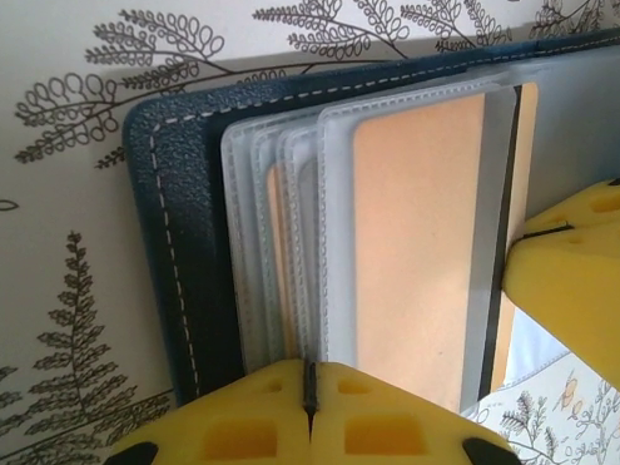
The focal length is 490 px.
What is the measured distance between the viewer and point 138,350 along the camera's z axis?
0.272 ft

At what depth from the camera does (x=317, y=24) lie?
0.278 feet

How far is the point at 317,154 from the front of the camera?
0.08m

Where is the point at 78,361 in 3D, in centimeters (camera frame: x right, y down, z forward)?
(-3.7, 2.0, 7.7)

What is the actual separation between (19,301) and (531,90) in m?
0.11

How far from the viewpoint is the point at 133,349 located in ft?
0.27

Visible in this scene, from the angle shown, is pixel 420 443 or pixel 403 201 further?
pixel 403 201

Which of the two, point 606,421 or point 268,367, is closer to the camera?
point 268,367

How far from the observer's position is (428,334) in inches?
4.42

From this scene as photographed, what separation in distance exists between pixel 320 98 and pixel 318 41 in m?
0.01

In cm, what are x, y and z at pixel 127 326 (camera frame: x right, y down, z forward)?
(-3.0, 1.5, 8.0)

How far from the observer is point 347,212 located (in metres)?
0.09

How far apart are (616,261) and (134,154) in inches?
3.75

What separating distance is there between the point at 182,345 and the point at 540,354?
121 mm

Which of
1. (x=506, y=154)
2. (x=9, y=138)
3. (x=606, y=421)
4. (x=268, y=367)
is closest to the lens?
(x=9, y=138)

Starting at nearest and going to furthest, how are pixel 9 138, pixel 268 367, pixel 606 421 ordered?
pixel 9 138 → pixel 268 367 → pixel 606 421

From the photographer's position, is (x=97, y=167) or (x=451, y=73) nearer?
(x=97, y=167)

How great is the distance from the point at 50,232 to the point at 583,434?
0.857ft

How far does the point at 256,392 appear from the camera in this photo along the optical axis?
0.258 feet

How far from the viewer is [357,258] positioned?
0.299 feet

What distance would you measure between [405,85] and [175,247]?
56 mm

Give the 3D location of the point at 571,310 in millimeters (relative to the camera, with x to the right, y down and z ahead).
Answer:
(59, 17, 112)

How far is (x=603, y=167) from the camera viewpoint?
14.3 centimetres
